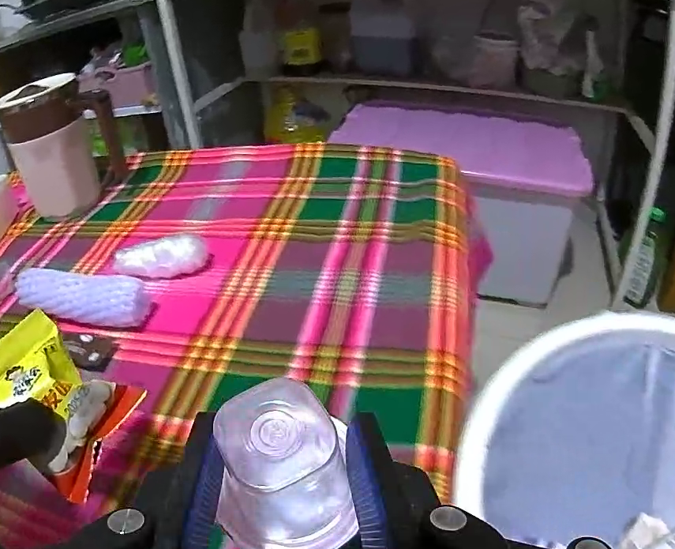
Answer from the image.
Checking the surface at x=148, y=544 against the surface at x=144, y=340, the farther from the camera turns out to be the surface at x=144, y=340.
Checking the surface at x=429, y=220 against the surface at x=670, y=205, the farther from the camera turns out to be the surface at x=670, y=205.
Checking the surface at x=647, y=196 against the surface at x=286, y=302, the farther from the camera turns out to be the surface at x=647, y=196.
Relative to the camera, the surface at x=414, y=441 sits at a depth of 9 inches.
The vector from the surface at x=429, y=220 to the surface at x=414, y=441 has a length of 8 inches.
